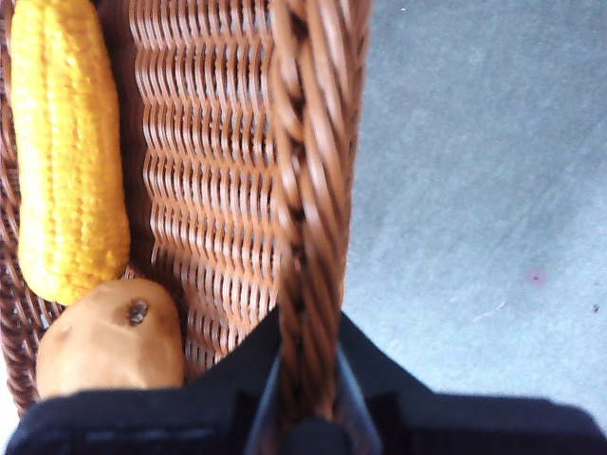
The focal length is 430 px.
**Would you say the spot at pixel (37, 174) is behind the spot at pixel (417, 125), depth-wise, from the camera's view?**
no

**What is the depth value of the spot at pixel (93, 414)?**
~2.1 inches

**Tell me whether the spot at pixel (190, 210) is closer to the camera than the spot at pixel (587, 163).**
yes

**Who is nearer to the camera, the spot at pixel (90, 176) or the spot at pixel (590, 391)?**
the spot at pixel (90, 176)

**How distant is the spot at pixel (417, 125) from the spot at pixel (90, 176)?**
~7.7 inches

